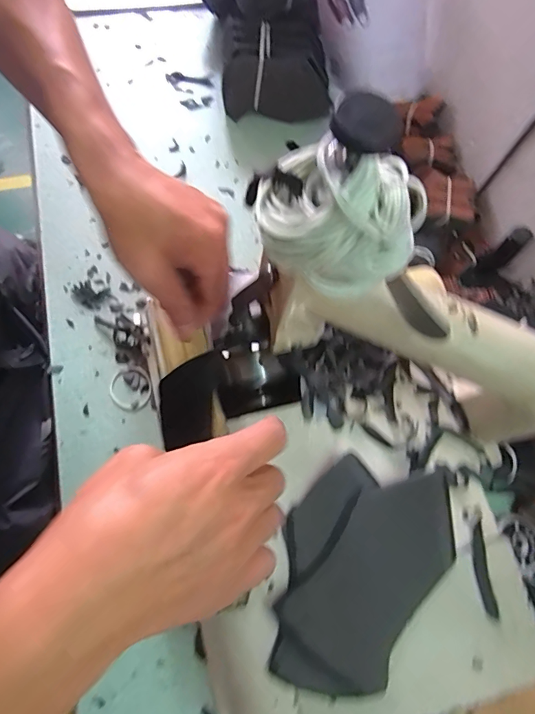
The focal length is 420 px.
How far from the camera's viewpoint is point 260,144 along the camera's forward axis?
0.585m

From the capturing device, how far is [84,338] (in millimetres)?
471

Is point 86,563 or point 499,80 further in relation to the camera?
point 499,80

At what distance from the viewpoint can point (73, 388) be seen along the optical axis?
0.452 metres

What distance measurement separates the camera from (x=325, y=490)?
30.7cm

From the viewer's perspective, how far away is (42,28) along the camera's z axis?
26.6 cm

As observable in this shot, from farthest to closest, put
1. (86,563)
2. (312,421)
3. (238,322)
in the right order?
(312,421) > (238,322) > (86,563)

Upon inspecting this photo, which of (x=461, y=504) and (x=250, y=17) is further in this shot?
(x=250, y=17)

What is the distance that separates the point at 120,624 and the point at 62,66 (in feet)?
1.022

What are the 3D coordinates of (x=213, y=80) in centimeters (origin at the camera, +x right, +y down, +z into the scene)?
(-7.7, -39.4, 59.7)

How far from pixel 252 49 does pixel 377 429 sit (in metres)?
0.505

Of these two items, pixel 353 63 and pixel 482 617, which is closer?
pixel 482 617

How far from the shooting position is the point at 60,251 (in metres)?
0.495

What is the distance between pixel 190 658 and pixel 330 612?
18.9 cm

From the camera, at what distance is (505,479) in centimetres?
43.6

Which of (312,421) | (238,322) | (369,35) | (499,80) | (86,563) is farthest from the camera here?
(369,35)

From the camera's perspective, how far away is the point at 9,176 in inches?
51.77

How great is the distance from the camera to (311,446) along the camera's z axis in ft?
1.046

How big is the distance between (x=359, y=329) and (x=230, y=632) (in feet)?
0.728

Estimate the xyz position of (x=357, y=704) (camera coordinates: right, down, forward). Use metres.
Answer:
(0.057, 0.222, 0.273)

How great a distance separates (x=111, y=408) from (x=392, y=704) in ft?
1.140

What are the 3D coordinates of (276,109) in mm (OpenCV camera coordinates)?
(11, -332, 566)

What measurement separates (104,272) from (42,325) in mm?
98
